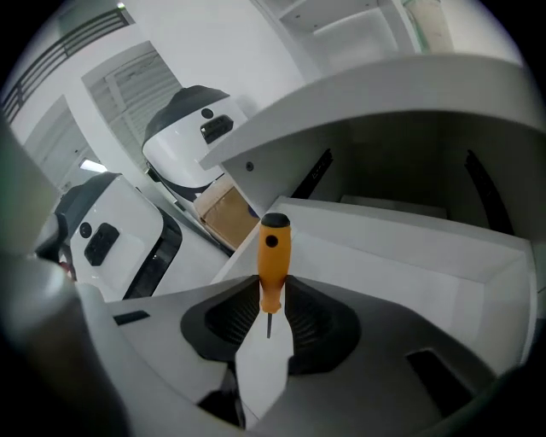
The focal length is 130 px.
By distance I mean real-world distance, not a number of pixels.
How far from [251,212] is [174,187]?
1.531 ft

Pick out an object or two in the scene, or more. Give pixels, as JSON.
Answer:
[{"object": "orange-handled screwdriver", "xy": [274, 261]}, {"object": "drawer", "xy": [410, 255]}]

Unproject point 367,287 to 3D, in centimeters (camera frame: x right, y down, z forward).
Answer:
(11.7, 9.0, 13.0)

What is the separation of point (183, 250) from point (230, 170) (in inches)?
20.48

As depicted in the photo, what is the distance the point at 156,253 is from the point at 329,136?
745 millimetres

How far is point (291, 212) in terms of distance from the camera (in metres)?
0.204

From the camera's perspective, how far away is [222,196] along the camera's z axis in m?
0.272

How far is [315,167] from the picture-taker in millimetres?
299

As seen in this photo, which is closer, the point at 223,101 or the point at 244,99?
the point at 223,101

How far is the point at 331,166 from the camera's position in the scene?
35.0 centimetres

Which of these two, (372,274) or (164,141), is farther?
(164,141)

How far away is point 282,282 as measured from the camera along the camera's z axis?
4.08 inches

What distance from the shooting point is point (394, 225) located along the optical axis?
0.102m

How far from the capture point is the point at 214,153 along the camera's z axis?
11.1 centimetres

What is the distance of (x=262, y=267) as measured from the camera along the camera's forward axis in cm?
10.2

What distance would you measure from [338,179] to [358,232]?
1.003ft

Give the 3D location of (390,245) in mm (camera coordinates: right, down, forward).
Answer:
(136, 35, 120)

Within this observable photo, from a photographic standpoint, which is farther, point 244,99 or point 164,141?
point 244,99
